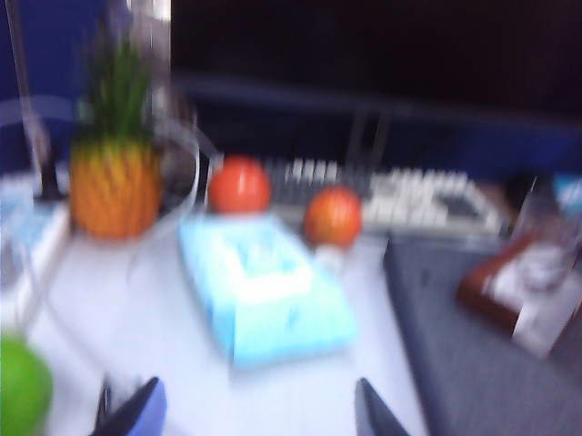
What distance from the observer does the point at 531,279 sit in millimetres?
456

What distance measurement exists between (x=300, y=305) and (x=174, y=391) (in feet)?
0.405

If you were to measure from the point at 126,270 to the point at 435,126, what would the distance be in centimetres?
55.9

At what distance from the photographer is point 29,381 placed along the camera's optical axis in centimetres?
24.2

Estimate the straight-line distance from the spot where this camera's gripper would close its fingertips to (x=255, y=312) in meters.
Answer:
0.263

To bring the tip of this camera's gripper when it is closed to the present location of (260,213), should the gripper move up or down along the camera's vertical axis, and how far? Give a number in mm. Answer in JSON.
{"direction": "up", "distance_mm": 46}

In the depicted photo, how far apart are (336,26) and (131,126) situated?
275mm

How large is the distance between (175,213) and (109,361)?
0.833ft

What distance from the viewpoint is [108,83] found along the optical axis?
443 mm

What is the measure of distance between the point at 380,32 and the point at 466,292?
0.336 meters

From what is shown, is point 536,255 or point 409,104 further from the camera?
point 409,104

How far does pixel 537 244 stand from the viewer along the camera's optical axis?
1.632 ft

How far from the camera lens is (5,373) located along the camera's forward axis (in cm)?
23.4

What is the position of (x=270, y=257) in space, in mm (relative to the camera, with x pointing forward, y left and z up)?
(432, 30, -40)

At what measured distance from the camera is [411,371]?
0.372 meters

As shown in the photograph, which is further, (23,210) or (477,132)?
(477,132)

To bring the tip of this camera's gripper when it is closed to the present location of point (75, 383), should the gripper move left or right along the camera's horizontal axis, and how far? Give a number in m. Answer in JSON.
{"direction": "left", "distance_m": 0.162}

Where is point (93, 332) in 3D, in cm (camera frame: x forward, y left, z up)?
(36.7, 18.2, -10.1)

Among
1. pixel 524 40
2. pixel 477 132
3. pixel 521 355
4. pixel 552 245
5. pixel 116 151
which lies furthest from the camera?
pixel 477 132

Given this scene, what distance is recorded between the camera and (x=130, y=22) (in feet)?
1.673

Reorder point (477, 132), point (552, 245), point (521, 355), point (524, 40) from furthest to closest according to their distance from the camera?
1. point (477, 132)
2. point (524, 40)
3. point (552, 245)
4. point (521, 355)

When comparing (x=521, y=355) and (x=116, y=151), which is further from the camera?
(x=116, y=151)

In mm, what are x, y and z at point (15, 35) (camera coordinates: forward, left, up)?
(550, 380, 246)

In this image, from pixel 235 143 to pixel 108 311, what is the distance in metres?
0.382

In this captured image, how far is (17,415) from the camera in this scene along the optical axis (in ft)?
0.767

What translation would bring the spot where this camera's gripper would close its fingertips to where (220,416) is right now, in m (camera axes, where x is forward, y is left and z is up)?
(0.213, 0.049, -0.109)

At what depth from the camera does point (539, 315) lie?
1.377 ft
